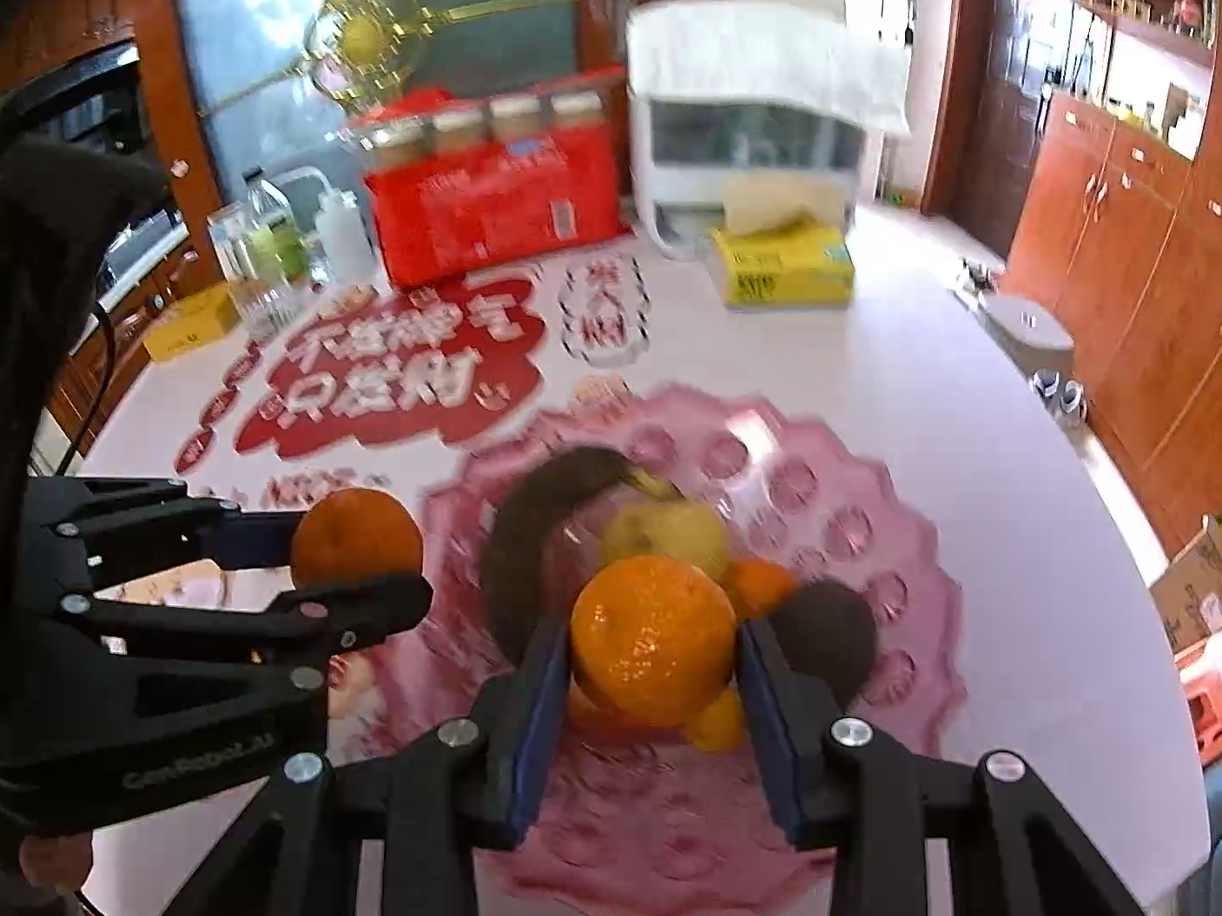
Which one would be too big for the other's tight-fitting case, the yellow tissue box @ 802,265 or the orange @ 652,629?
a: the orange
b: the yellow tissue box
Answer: b: the yellow tissue box
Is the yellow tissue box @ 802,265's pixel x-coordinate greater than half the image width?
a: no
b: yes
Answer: b: yes
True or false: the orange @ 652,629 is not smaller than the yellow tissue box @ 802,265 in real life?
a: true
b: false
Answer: b: false
